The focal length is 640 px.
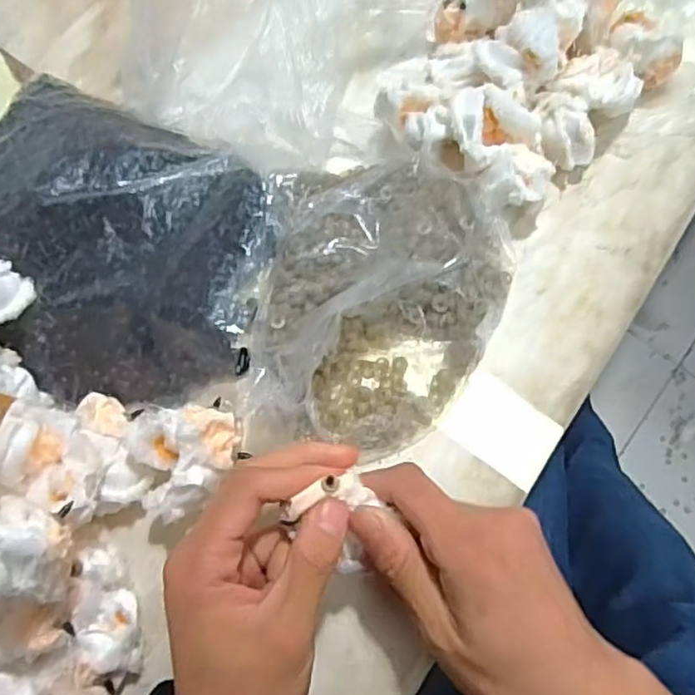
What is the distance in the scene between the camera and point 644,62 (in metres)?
0.409

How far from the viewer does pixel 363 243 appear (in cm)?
38.9

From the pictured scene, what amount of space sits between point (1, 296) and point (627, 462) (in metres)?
0.979

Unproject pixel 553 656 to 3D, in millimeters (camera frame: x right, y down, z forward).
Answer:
(86, 128, 272)

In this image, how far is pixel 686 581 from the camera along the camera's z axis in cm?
51.9

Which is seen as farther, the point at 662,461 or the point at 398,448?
the point at 662,461

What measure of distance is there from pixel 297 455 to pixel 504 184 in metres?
0.200

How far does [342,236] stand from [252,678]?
240 millimetres

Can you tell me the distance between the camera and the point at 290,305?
0.387m

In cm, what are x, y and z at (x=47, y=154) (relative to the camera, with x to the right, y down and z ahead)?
(-18.3, -11.9, 39.2)

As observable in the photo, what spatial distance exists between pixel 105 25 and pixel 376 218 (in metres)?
0.272

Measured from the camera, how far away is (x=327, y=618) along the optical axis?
0.347 metres

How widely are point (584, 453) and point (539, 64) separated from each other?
15.87 inches

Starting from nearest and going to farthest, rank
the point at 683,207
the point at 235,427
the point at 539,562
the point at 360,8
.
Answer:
1. the point at 539,562
2. the point at 235,427
3. the point at 683,207
4. the point at 360,8

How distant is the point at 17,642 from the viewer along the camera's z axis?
311mm

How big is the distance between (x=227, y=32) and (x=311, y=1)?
53mm

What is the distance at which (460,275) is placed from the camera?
0.378m

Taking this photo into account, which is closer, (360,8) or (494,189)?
(494,189)

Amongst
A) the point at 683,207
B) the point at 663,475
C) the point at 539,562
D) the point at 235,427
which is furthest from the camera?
the point at 663,475

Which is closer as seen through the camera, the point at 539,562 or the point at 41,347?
the point at 539,562

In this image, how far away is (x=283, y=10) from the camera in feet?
1.232

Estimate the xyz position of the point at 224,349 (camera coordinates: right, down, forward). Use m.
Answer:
(-0.074, 0.001, 0.391)

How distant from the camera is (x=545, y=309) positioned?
0.389 meters
